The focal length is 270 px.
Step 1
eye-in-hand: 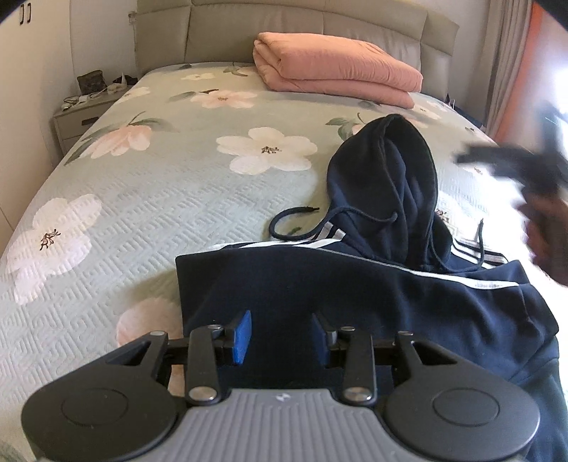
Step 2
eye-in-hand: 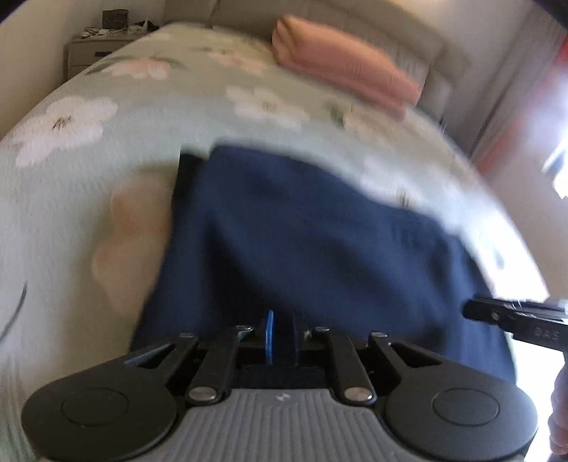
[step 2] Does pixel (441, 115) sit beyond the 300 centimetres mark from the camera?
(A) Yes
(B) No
(B) No

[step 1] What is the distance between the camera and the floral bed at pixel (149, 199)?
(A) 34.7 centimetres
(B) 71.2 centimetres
(A) 34.7 centimetres

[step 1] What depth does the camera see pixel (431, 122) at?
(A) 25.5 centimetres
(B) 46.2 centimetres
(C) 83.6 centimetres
(C) 83.6 centimetres

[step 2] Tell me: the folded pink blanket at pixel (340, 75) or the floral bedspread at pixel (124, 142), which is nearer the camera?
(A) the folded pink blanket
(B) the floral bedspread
(B) the floral bedspread

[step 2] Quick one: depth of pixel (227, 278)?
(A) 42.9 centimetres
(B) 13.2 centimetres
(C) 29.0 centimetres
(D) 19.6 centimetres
(D) 19.6 centimetres

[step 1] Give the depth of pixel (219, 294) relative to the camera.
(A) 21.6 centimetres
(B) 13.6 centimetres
(A) 21.6 centimetres

